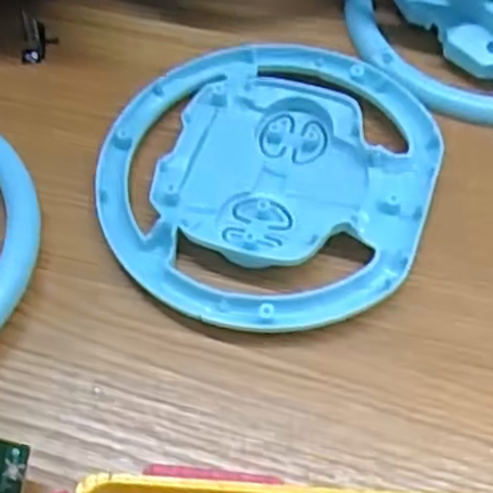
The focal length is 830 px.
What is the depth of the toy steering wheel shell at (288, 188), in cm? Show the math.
Endpoints: (93, 182), (437, 182)
Physical size: about 10.6 cm
Size in the image = 437 - 93 = 344 px
Depth = focal length * physical size / size in the image = 830 * 10.6 / 344 = 25.6 cm
